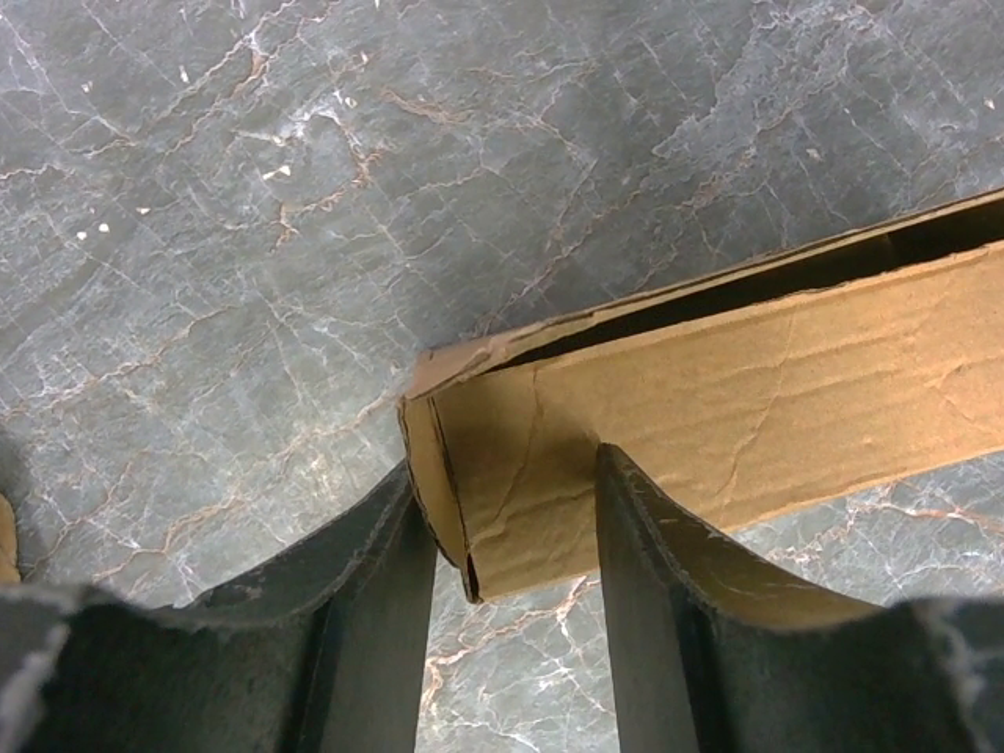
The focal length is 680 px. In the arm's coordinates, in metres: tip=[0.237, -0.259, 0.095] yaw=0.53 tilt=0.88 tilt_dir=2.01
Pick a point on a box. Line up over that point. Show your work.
Box: at (956, 333)
Going straight down, the gripper lands at: (516, 463)
Offset right in the image ≈ 0.099 m
Offset up in the image ≈ 0.028 m
Image right, in the arm's axes = (cos(yaw), sin(yaw)) = (cos(0.53), sin(0.53)) = (0.863, 0.506)
Image up, in the arm's axes = (-sin(yaw), cos(yaw)) = (-0.506, 0.863)
Move = offset right × image right + offset up × image up = 0.099 × (0.863, 0.506) + 0.028 × (-0.506, 0.863) = (0.071, 0.074) m
New position = tip + move = (0.237, -0.259) + (0.071, 0.074) = (0.308, -0.185) m
Distance to move = √(0.071² + 0.074²) = 0.103 m
Lined up to begin with (within 0.02 m)? 0.103 ≥ 0.02, so no
